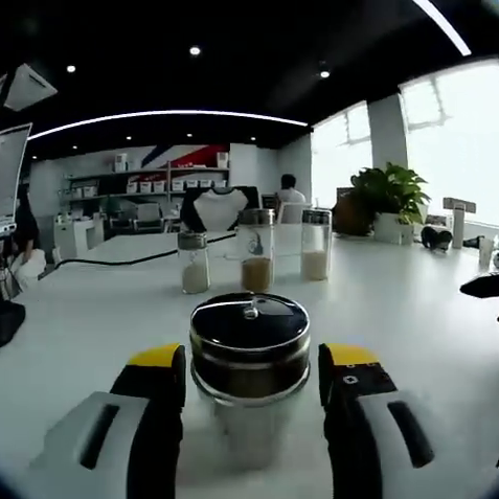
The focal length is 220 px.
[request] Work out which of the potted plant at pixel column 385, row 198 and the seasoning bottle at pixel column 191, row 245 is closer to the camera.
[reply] The seasoning bottle.
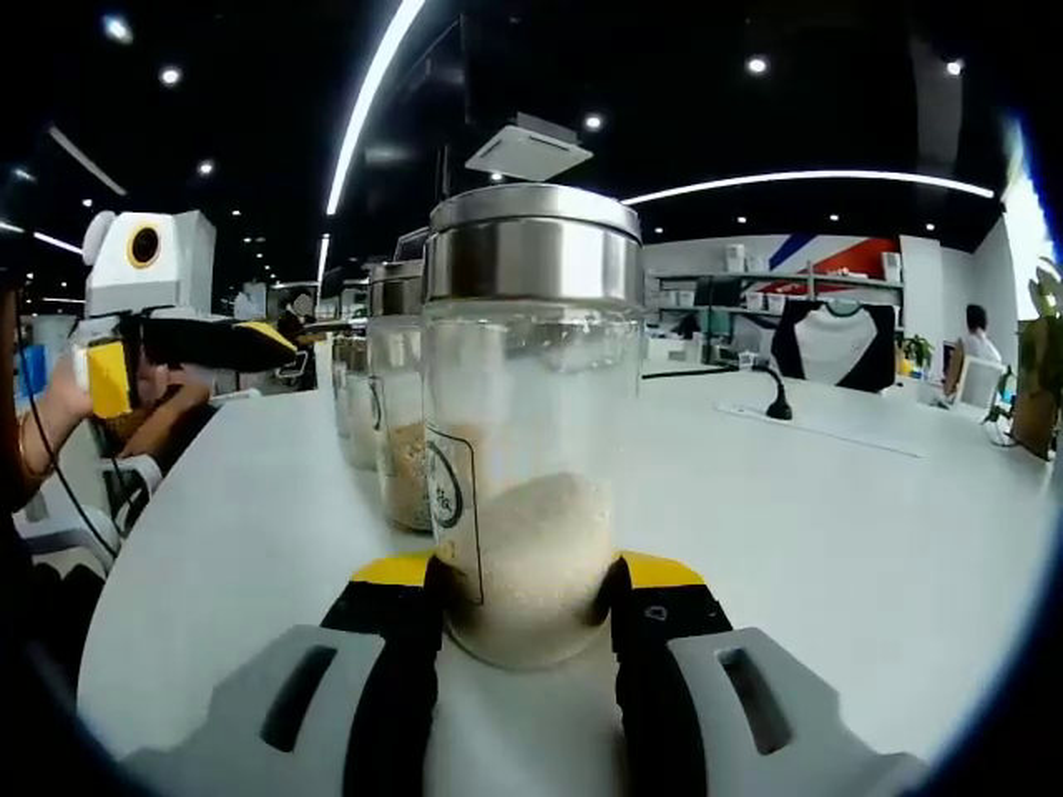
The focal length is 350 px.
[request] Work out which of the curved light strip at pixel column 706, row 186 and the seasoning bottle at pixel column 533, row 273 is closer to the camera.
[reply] The seasoning bottle.
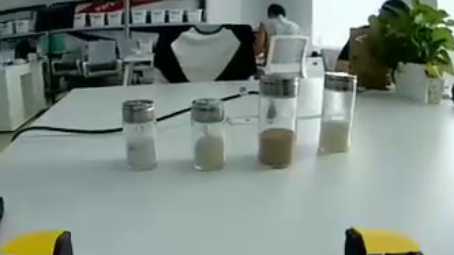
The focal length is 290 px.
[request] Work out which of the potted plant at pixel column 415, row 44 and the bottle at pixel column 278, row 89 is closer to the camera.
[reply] The bottle.
